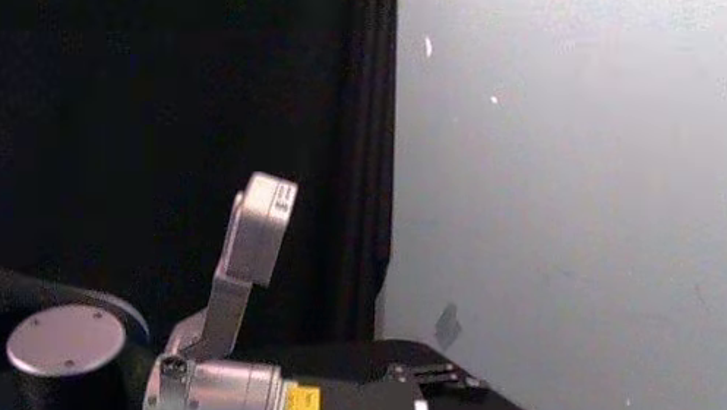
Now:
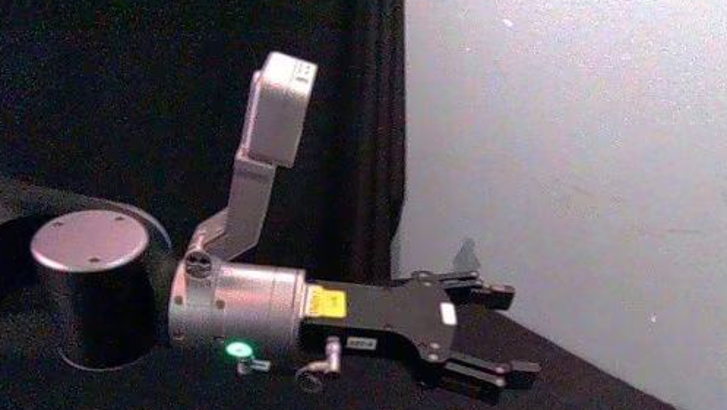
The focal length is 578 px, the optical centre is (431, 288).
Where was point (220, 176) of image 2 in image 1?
[207, 233]
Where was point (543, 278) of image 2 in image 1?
[523, 351]
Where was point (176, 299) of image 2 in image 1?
[150, 400]
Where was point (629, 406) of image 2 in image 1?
out of view
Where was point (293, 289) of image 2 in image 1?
[268, 387]
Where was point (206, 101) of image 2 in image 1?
[198, 161]
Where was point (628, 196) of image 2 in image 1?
[606, 279]
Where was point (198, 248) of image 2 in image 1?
[174, 352]
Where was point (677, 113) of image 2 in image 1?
[654, 204]
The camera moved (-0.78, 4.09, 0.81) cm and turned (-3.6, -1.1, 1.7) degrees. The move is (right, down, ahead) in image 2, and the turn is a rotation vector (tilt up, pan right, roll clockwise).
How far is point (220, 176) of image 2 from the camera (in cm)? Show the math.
Same point in image 1: (207, 233)
Lens distortion: small
With the camera's turn undone = (207, 233) rotated by (3.6, 1.1, -1.7) degrees = (216, 203)
Shift in y = 203 − 176 = 27 px
Pixels from centre = 203 − 288 = -85 px
Depth = (focal length × move down − pixels from centre × move ahead) ÷ shift = (578 × 4.09 − (-85) × 0.81) ÷ 27 = (2364.02 − (-68.85)) ÷ 27 = 2432.87 ÷ 27 = 90.1 cm
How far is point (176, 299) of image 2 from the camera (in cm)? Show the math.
Same point in image 1: (150, 400)
Lens distortion: small
With the camera's turn undone = (150, 400) rotated by (3.6, 1.1, -1.7) degrees = (169, 370)
Shift in y = 370 − 299 = 71 px
Pixels from centre = 370 − 288 = 82 px
Depth = (focal length × move down − pixels from centre × move ahead) ÷ shift = (578 × 4.09 − 82 × 0.81) ÷ 71 = (2364.02 − 66.42) ÷ 71 = 2297.6 ÷ 71 = 32.4 cm
